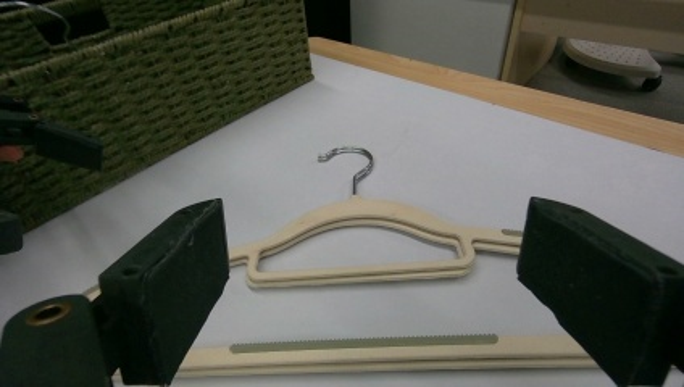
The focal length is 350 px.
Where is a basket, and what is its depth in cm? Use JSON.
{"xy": [145, 91], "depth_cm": 32.9}
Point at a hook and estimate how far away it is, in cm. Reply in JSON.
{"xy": [347, 149], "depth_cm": 34.7}
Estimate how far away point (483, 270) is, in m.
0.23
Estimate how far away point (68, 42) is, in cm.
47.0
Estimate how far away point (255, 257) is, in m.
0.25
